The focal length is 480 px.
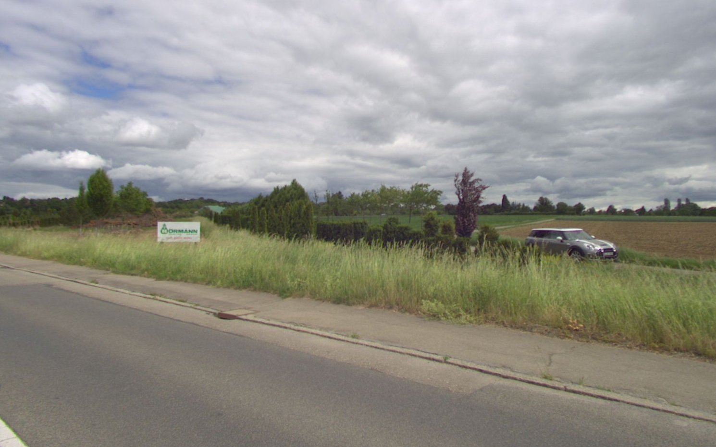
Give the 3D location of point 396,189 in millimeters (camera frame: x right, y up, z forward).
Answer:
(2470, 2109, 30816)

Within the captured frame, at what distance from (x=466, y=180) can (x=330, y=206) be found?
79.3 ft

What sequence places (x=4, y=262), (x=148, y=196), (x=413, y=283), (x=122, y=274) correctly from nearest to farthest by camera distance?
1. (x=413, y=283)
2. (x=122, y=274)
3. (x=4, y=262)
4. (x=148, y=196)

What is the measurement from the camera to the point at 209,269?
11999mm

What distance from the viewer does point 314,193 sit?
50345 millimetres

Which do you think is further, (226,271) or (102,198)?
(102,198)

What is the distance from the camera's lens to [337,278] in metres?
9.62

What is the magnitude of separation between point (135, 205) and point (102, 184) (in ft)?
53.0

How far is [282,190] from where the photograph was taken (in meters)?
65.5

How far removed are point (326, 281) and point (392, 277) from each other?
1525 mm

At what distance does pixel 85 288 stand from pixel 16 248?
595 inches

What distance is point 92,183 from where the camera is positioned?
115ft

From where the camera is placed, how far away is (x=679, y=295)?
19.7 feet

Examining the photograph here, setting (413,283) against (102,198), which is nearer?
(413,283)

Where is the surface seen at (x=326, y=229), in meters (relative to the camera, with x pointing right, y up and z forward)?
(-2.13, -0.39, 32.13)

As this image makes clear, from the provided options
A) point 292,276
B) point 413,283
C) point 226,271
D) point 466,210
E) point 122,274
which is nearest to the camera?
point 413,283

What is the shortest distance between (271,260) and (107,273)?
17.0 ft

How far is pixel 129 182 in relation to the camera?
172 ft

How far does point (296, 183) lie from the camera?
60.1 m

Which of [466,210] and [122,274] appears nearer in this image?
[122,274]

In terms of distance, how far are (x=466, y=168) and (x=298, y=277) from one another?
16.2m

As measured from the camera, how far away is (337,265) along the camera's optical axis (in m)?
9.91

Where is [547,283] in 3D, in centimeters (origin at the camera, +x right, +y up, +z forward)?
(302, -94, 771)
